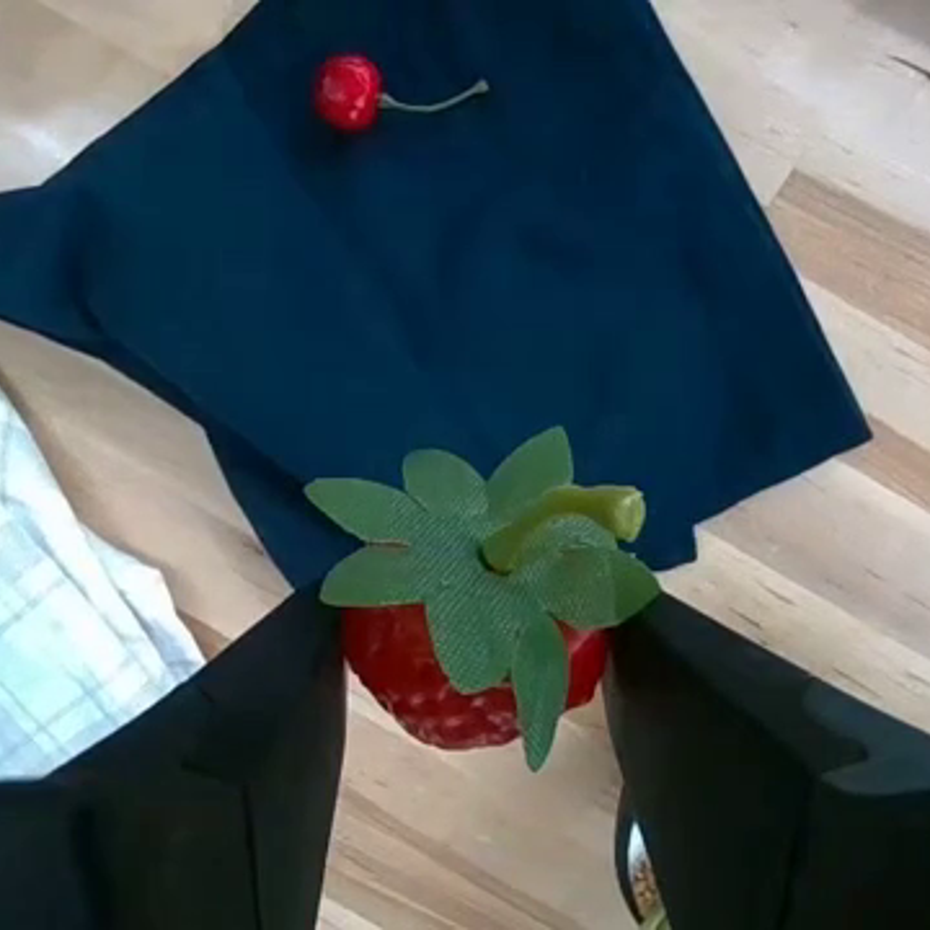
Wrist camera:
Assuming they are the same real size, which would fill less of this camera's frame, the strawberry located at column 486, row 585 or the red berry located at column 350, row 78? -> the red berry
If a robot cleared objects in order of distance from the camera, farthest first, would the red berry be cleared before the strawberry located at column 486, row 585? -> yes
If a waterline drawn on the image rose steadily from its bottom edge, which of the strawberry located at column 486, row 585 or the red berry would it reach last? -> the red berry
